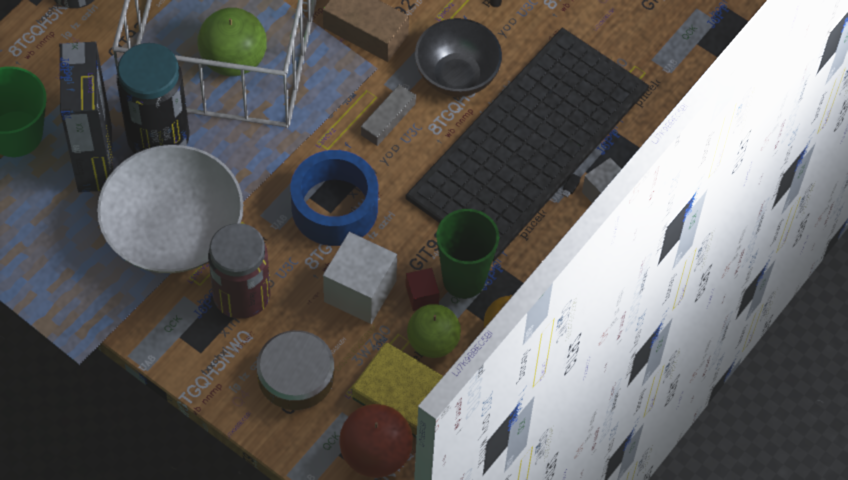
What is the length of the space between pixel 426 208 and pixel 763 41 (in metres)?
0.543

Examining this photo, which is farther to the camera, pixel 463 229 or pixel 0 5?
pixel 0 5

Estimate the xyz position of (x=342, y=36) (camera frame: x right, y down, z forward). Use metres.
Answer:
(-0.098, -0.245, 2.725)

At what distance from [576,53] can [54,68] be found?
2.044ft

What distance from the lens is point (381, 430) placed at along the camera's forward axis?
2.407m

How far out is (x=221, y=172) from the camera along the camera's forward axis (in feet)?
8.502

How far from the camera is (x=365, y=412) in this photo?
2.422 metres

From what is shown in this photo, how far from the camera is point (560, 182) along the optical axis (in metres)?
2.626

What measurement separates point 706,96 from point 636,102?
539mm

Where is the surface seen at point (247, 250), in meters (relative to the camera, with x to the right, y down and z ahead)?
(-0.191, 0.011, 2.456)

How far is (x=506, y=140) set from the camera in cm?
265.0

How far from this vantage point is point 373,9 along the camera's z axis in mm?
2700

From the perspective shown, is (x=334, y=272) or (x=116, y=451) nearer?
(x=334, y=272)

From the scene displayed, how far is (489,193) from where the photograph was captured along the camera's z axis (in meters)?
2.612

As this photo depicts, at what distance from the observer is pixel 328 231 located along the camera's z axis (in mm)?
2563

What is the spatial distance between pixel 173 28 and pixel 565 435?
2.259 feet

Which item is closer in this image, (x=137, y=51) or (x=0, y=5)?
(x=137, y=51)
